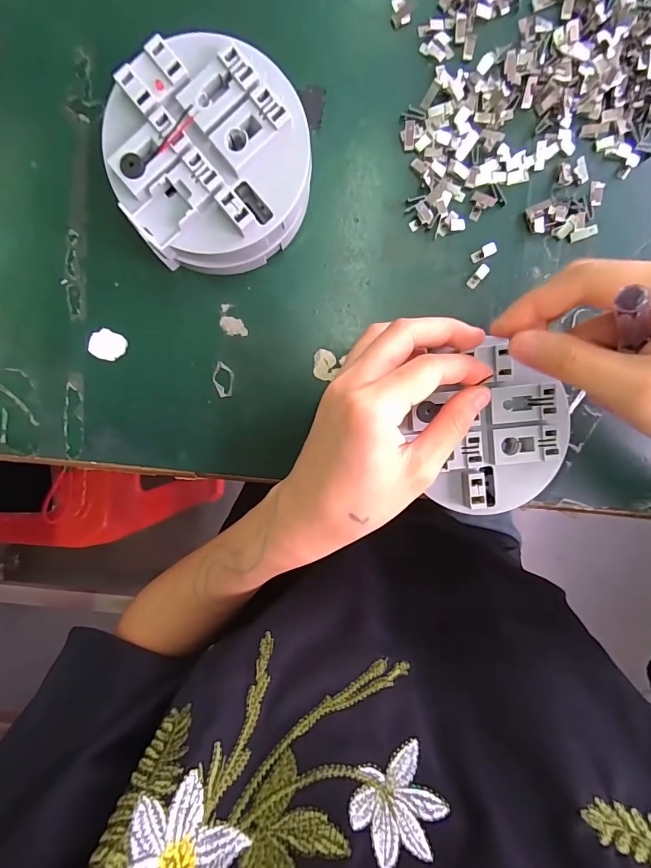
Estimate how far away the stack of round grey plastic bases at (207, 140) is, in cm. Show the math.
Endpoints: (206, 32), (207, 274)
Actual size ≈ 13.0 cm
Size in the image = √((207 - 206)² + (274 - 32)²) = 242 px
Focal length ≈ 410 px
Distance = focal length · actual size / size in the image = 410 · 13.0 / 242 = 22.0 cm
